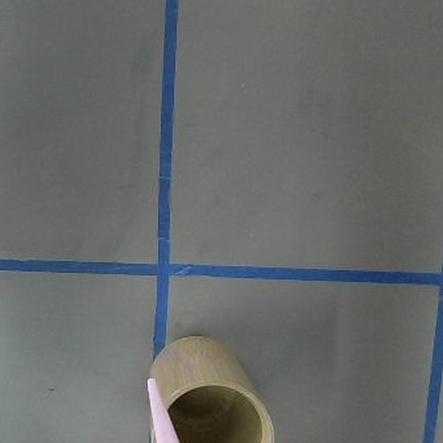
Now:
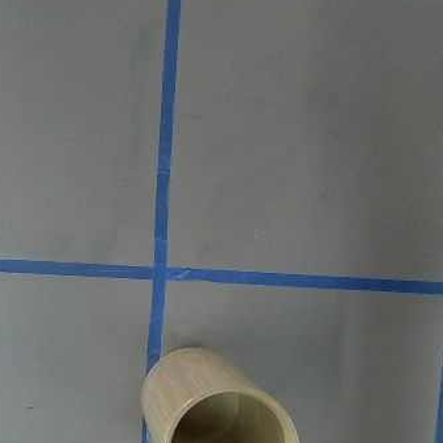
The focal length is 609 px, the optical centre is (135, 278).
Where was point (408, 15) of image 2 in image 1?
[399, 16]
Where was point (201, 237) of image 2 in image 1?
[200, 236]
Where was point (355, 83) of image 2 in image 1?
[346, 86]
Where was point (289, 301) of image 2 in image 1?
[284, 293]
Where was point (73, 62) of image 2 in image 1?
[79, 79]
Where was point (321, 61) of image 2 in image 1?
[313, 66]
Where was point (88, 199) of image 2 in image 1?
[97, 204]
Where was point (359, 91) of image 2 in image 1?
[350, 94]
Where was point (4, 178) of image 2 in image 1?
[21, 188]
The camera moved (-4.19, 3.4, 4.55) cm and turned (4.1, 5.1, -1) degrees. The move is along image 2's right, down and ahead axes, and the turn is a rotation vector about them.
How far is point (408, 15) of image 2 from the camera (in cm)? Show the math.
Same point in image 1: (399, 16)
Lens distortion: small
With the camera's turn undone = (399, 16) rotated by (-4.1, -5.1, 1) degrees = (335, 78)
Disparity in x = 335 - 408 = -73 px
Pixels from centre = 335 - 135 = 200 px
Depth = (focal length * move right - pixels from centre * move ahead) / disparity = (609 * (-4.19) - 200 * 4.55) / (-73) = (-2551.71 - 910) / (-73) = -3461.71 / (-73) = 47.4 cm
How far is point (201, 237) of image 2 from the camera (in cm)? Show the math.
Same point in image 1: (200, 236)
Lens distortion: small
With the camera's turn undone = (200, 236) rotated by (-4.1, -5.1, 1) degrees = (146, 280)
Disparity in x = 146 - 201 = -55 px
Pixels from centre = 146 - 135 = 11 px
Depth = (focal length * move right - pixels from centre * move ahead) / disparity = (609 * (-4.19) - 11 * 4.55) / (-55) = (-2551.71 - 50.05) / (-55) = -2601.76 / (-55) = 47.3 cm
